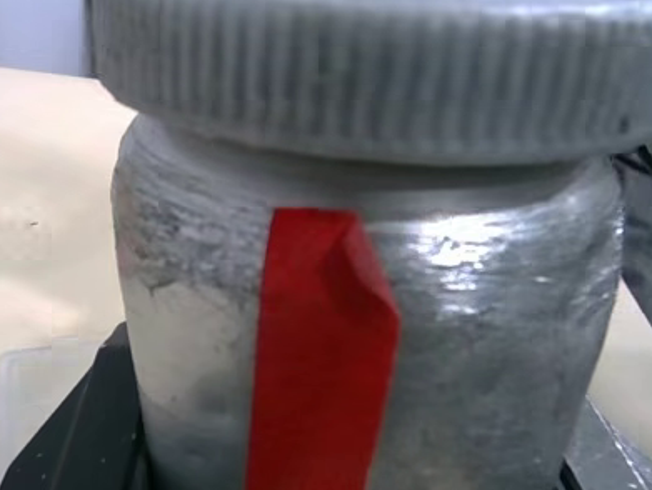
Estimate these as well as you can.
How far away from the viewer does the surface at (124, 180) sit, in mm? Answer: approx. 60mm
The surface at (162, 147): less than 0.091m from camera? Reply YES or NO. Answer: YES
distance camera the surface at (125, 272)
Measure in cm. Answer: approx. 5.9cm
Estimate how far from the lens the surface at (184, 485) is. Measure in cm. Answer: approx. 5.9cm
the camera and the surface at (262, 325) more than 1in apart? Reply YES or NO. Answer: YES
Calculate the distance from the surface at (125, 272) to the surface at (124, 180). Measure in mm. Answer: approx. 8mm
